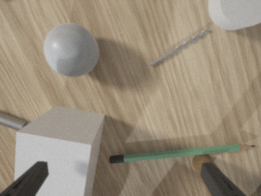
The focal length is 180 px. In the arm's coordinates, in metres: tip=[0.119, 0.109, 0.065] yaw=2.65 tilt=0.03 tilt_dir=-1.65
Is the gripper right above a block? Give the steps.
Block: pixel (61, 150)
Spot straight below the gripper: (127, 123)
Error right in the picture ≈ -0.040 m
Error up in the picture ≈ 0.005 m (measured in the arm's xy plane; from this camera angle, the point appears below the landing spot)
Picture right, in the arm's axes = (cos(yaw), sin(yaw)) = (cos(2.65), sin(2.65)) = (-0.882, 0.472)
Picture up, in the arm's axes = (-sin(yaw), cos(yaw)) = (-0.472, -0.882)
Move = error right * picture right + error up * picture up = -0.040 * (-0.882, 0.472) + 0.005 * (-0.472, -0.882) = (0.033, -0.023) m
New position = tip + move = (0.119, 0.109) + (0.033, -0.023) = (0.152, 0.086) m
Length of the move = sqrt(0.033^2 + (-0.023)^2) = 0.040 m
Lined up (within 0.02 m)? 0.040 >= 0.02, so no
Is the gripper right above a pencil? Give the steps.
Pencil: pixel (178, 153)
Spot straight below the gripper: (127, 123)
Error right in the picture ≈ 0.049 m
Error up in the picture ≈ -0.028 m
Picture right, in the arm's axes = (cos(yaw), sin(yaw)) = (cos(2.65), sin(2.65)) = (-0.882, 0.472)
Picture up, in the arm's axes = (-sin(yaw), cos(yaw)) = (-0.472, -0.882)
Move = error right * picture right + error up * picture up = 0.049 * (-0.882, 0.472) + (-0.028) * (-0.472, -0.882) = (-0.030, 0.048) m
New position = tip + move = (0.119, 0.109) + (-0.030, 0.048) = (0.089, 0.157) m
Length of the move = sqrt((-0.030)^2 + 0.048^2) = 0.057 m
Lined up (within 0.02 m)? 0.057 >= 0.02, so no
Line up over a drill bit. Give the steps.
Drill bit: pixel (178, 48)
Spot straight below the gripper: (127, 123)
Error right in the picture ≈ 0.043 m
Error up in the picture ≈ 0.070 m
Picture right, in the arm's axes = (cos(yaw), sin(yaw)) = (cos(2.65), sin(2.65)) = (-0.882, 0.472)
Picture up, in the arm's axes = (-sin(yaw), cos(yaw)) = (-0.472, -0.882)
Move = error right * picture right + error up * picture up = 0.043 * (-0.882, 0.472) + 0.070 * (-0.472, -0.882) = (-0.071, -0.041) m
New position = tip + move = (0.119, 0.109) + (-0.071, -0.041) = (0.048, 0.068) m
Length of the move = sqrt((-0.071)^2 + (-0.041)^2) = 0.082 m
Already lined up (within 0.02 m)? 0.082 >= 0.02, so no
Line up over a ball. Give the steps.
Ball: pixel (71, 50)
Spot straight below the gripper: (127, 123)
Error right in the picture ≈ -0.037 m
Error up in the picture ≈ 0.067 m
Picture right, in the arm's axes = (cos(yaw), sin(yaw)) = (cos(2.65), sin(2.65)) = (-0.882, 0.472)
Picture up, in the arm's axes = (-sin(yaw), cos(yaw)) = (-0.472, -0.882)
Move = error right * picture right + error up * picture up = -0.037 * (-0.882, 0.472) + 0.067 * (-0.472, -0.882) = (0.001, -0.077) m
New position = tip + move = (0.119, 0.109) + (0.001, -0.077) = (0.120, 0.032) m
Length of the move = sqrt(0.001^2 + (-0.077)^2) = 0.077 m
Already lined up (within 0.02 m)? 0.077 >= 0.02, so no
